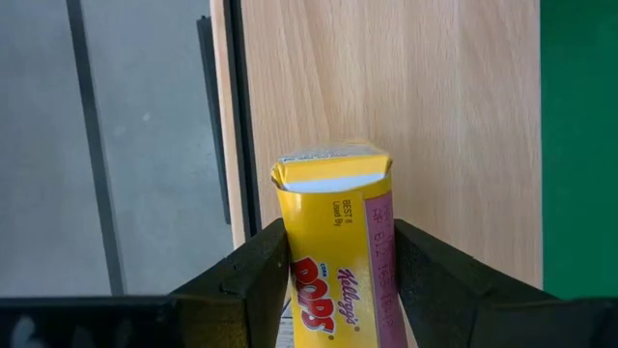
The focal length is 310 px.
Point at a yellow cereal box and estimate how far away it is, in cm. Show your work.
Position in the image: (331, 179)
Edges: (291, 252), (393, 243)
Span in pixels = √((393 − 291)² + (252 − 243)²) = 102 px
True span ≈ 3.0 cm
Distance = focal length × true span ÷ span in pixels = 310 × 3.0 ÷ 102 = 9.1 cm
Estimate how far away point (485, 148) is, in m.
0.202
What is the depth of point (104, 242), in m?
1.372
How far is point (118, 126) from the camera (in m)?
1.279
